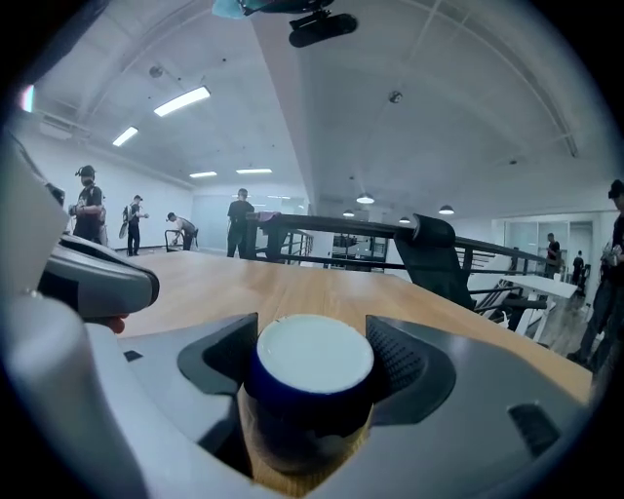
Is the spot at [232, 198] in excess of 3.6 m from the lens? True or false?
True
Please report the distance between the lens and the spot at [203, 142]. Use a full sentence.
The range from the camera to the spot at [203, 142] is 3.1 m.
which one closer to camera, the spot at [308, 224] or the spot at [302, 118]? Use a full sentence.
Comparing the spot at [308, 224] with the spot at [302, 118], the nearer to the camera is the spot at [308, 224].
